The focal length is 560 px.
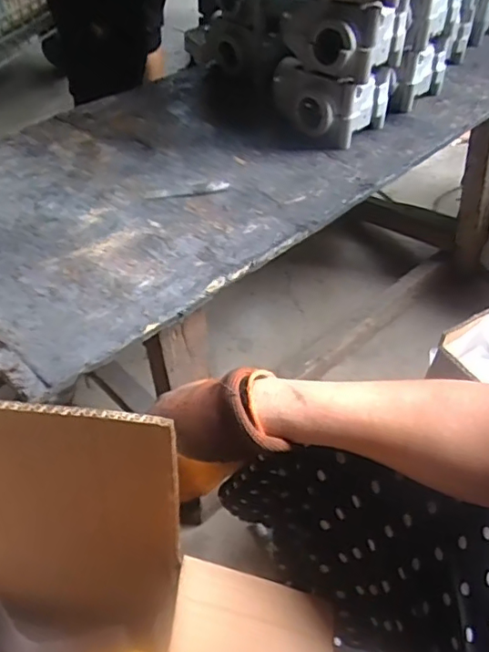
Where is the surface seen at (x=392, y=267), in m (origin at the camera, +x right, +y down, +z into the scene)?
(0.356, -0.140, 1.342)

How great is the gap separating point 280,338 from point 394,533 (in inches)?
30.72

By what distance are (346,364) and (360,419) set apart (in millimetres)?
753

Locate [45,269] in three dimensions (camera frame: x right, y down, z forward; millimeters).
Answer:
(-203, -58, 571)

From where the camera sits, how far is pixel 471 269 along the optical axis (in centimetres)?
124.7

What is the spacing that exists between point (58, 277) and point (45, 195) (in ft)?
0.531

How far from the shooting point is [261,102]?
0.813m

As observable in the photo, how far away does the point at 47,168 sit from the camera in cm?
72.0

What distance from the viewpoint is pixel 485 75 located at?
3.151ft

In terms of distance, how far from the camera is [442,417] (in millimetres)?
368

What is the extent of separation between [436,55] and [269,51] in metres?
0.256

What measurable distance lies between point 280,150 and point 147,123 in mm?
204

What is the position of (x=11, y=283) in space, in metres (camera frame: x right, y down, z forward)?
(-0.231, -0.043, 0.555)

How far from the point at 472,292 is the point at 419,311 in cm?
17.9

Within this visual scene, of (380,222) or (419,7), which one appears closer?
(419,7)

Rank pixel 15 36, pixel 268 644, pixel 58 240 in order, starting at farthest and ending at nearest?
1. pixel 15 36
2. pixel 58 240
3. pixel 268 644

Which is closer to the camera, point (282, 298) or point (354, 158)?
point (354, 158)

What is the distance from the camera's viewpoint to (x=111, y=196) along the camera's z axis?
0.669 m

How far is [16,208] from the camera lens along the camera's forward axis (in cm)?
65.2

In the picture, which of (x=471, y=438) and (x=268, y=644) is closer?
(x=471, y=438)

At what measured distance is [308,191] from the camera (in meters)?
0.683

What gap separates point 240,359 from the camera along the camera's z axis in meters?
1.134

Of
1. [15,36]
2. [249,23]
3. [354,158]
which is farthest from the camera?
[15,36]
